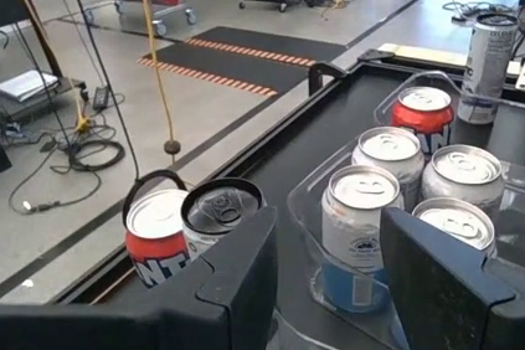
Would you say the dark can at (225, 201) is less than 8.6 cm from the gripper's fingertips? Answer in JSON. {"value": false}
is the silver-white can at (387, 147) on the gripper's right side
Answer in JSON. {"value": true}
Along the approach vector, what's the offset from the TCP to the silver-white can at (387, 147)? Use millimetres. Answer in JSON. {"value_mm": 247}
